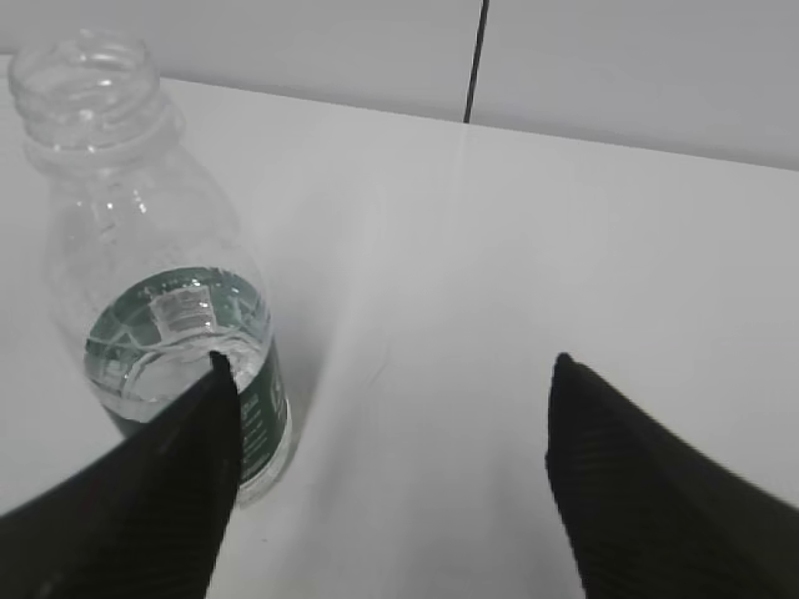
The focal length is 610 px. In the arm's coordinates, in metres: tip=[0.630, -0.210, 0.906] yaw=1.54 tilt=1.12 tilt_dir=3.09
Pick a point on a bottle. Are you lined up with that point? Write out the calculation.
Bottle: pixel (164, 311)
Spot straight below the gripper: (375, 583)
Offset right in the image: about -0.066 m
Offset up in the image: about 0.053 m
Image right, in the arm's axes = (cos(yaw), sin(yaw)) = (cos(1.54), sin(1.54)) = (0.031, 1.000)
Image up, in the arm's axes = (-sin(yaw), cos(yaw)) = (-1.000, 0.031)
Move = offset right * image right + offset up * image up = -0.066 * (0.031, 1.000) + 0.053 * (-1.000, 0.031) = (-0.055, -0.064) m
Target = tip + move = (0.630, -0.210) + (-0.055, -0.064) = (0.575, -0.274) m
Distance to move = sqrt((-0.055)^2 + (-0.064)^2) = 0.084 m
Lined up (within 0.02 m)? 0.084 >= 0.02, so no
